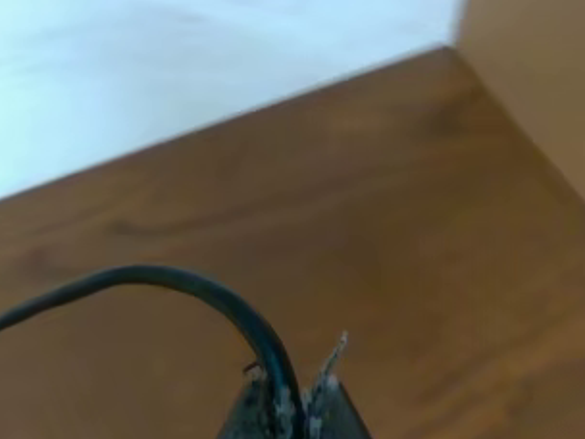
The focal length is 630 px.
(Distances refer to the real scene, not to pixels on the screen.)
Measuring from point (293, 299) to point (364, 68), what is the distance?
0.265m

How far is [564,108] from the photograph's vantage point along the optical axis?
1.788 feet

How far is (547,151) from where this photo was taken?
1.930 ft

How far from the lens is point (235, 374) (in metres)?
0.475

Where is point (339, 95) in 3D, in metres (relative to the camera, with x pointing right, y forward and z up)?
(0.047, 0.628, 0.125)

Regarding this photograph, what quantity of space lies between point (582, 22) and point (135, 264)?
0.407 m

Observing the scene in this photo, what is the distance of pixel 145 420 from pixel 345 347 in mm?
159

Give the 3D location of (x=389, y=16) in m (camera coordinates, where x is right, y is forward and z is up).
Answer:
(0.092, 0.589, 0.192)

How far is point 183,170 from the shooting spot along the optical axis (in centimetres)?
57.4

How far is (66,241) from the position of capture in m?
0.532

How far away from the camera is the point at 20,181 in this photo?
1.783ft

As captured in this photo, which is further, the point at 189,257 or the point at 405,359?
the point at 189,257

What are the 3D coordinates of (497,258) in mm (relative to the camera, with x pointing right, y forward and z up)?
(174, 534, -33)

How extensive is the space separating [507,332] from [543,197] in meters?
0.142

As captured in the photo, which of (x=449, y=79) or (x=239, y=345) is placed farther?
(x=449, y=79)

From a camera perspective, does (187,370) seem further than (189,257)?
No

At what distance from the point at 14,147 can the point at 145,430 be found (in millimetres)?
252

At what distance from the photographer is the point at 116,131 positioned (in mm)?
549

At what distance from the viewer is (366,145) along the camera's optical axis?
0.596 metres

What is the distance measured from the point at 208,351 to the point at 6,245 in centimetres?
20.1

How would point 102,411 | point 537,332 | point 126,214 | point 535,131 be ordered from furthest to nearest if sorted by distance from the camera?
point 535,131
point 126,214
point 537,332
point 102,411

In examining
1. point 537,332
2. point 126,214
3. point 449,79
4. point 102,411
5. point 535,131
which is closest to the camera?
point 102,411

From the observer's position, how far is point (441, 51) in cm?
66.5
